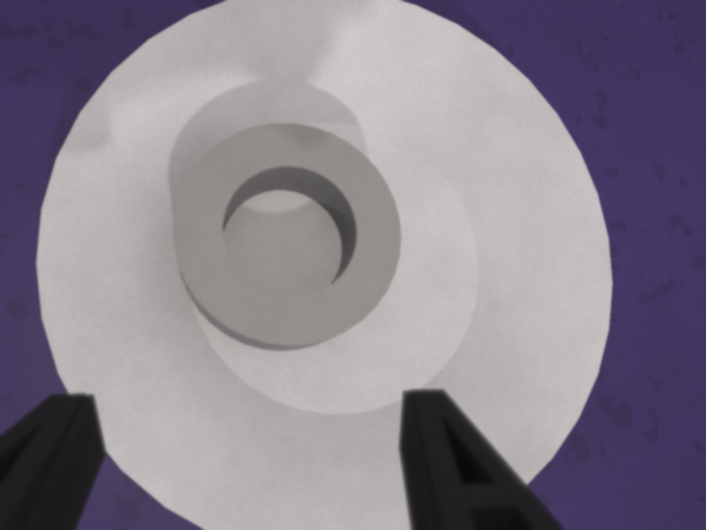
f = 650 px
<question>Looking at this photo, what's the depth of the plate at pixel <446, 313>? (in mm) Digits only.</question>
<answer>180</answer>
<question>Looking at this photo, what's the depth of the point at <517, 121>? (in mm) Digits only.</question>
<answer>183</answer>
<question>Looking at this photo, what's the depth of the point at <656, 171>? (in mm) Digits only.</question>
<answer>209</answer>
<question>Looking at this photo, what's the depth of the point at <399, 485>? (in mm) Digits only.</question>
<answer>158</answer>
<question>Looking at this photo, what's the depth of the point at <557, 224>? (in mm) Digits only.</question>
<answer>180</answer>
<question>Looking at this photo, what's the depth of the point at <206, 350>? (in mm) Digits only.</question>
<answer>164</answer>
